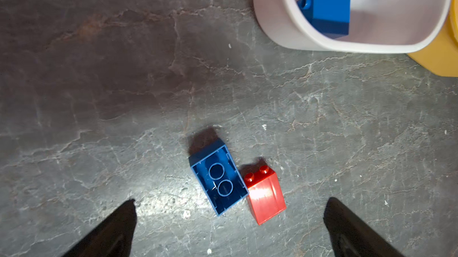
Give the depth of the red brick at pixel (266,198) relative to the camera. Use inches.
About 7.0in.
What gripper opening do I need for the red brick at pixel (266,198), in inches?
Around 1.3in, I'd say.
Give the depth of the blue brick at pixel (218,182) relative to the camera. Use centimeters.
About 15.8cm from the camera.
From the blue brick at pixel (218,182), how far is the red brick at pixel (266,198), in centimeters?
About 5.2cm, straight-line.
